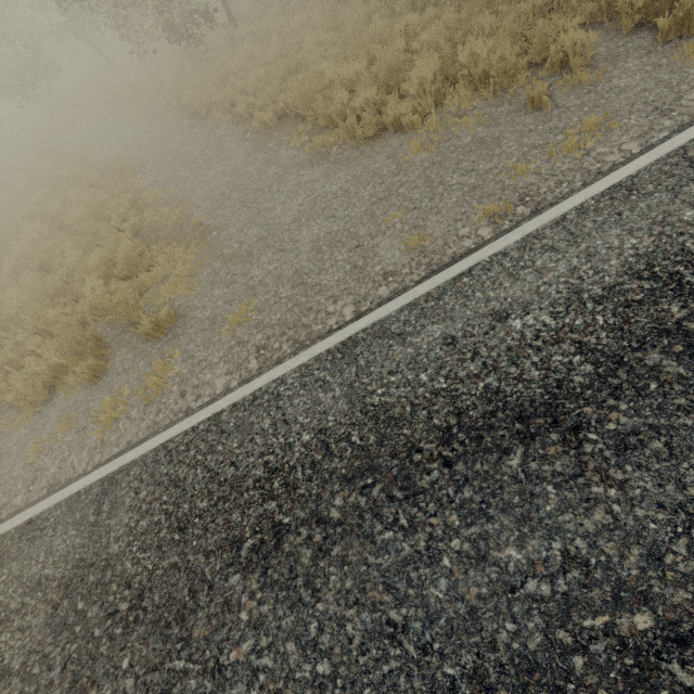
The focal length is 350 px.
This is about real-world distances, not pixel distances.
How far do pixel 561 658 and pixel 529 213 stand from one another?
425cm

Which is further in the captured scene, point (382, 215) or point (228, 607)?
point (382, 215)

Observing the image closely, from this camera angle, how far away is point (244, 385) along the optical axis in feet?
14.3

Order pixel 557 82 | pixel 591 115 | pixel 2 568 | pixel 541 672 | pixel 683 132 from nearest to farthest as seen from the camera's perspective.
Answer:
pixel 541 672
pixel 683 132
pixel 2 568
pixel 591 115
pixel 557 82

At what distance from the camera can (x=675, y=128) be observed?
13.5ft

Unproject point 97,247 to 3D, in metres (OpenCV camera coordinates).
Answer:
(-6.00, -2.38, 8.33)

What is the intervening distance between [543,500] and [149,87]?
2131 cm

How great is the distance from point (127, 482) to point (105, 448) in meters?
1.01

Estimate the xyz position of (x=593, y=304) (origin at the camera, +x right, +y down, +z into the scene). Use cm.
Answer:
(227, -39, 320)

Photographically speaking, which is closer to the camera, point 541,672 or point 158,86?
point 541,672

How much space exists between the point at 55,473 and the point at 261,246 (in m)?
4.60

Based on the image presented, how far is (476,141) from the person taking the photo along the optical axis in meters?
5.39

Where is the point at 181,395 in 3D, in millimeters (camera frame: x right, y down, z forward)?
(-2323, 678, 4875)

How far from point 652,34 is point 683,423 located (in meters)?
6.25

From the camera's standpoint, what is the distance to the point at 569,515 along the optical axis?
245 centimetres

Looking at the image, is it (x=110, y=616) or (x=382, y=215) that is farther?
(x=382, y=215)

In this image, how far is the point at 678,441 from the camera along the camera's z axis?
8.01 feet

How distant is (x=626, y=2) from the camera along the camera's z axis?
5387mm

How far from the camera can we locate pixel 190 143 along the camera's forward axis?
421 inches

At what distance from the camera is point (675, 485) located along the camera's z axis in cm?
233

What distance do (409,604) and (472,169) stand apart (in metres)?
5.34

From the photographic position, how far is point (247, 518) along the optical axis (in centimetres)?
335

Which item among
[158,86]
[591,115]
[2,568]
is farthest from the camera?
[158,86]
